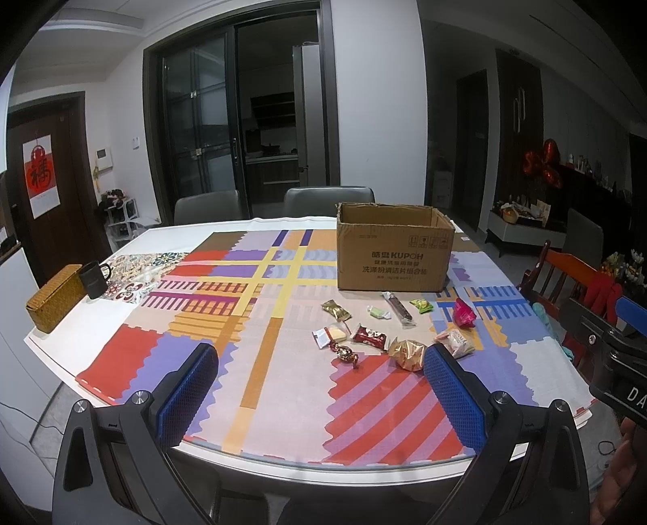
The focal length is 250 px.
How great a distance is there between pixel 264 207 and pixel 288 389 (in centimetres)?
345.6

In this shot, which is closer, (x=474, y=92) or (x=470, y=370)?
(x=470, y=370)

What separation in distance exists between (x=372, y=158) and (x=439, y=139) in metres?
2.517

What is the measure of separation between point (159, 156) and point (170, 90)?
598 mm

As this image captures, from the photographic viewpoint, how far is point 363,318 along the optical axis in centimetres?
45.2

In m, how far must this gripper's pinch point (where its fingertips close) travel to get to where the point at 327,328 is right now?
0.294

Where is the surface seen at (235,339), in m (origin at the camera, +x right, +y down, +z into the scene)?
(-0.152, 0.115, 0.415)

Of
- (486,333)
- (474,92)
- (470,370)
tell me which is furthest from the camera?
(474,92)

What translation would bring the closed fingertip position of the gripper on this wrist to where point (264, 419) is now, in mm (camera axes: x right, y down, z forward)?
(-74, 157, 153)

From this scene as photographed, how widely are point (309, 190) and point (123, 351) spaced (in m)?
0.866

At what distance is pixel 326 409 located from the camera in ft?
0.976

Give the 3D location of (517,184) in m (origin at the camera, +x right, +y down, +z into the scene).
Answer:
(2.167, -0.990, 1.959)

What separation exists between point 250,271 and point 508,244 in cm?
266.2

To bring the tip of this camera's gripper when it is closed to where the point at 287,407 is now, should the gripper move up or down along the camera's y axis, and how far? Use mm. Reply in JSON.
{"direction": "down", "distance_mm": 145}

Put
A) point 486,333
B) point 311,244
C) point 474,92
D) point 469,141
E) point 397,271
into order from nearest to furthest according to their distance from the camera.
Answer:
point 486,333 → point 397,271 → point 311,244 → point 474,92 → point 469,141

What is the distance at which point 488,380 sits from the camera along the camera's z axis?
0.297 m

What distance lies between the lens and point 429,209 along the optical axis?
0.544 meters

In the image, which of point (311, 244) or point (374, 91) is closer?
point (311, 244)

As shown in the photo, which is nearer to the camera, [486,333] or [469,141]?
[486,333]

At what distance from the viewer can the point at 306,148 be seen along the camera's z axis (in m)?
1.697

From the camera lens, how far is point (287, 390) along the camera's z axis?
0.325 metres

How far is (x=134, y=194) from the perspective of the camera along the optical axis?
1.723 metres

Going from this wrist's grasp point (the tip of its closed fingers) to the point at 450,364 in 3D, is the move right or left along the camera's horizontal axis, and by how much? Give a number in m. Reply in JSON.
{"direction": "right", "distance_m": 0.052}

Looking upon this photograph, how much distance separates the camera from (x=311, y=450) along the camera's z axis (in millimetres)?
246

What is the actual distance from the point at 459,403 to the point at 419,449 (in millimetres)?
243

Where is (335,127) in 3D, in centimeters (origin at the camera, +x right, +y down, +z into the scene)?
(9.9, -94.9, 139.4)

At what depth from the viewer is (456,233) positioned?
2.565 ft
